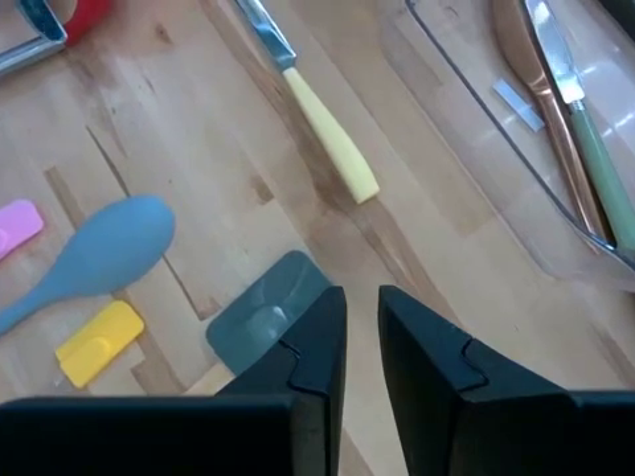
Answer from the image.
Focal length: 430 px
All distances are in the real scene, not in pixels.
The distance separating the spot at pixel (295, 117) and the spot at pixel (73, 20) is roughly 0.176 m.
The depth of the spot at pixel (13, 306) is 0.298 m.
Relative to the camera, the spot at pixel (310, 348) sits at a depth of 0.072 m.
The camera is separated from the spot at pixel (379, 175) by 0.296 m.
Checking the spot at pixel (240, 393) against the spot at pixel (348, 292), the farther from the camera turns out to be the spot at pixel (348, 292).
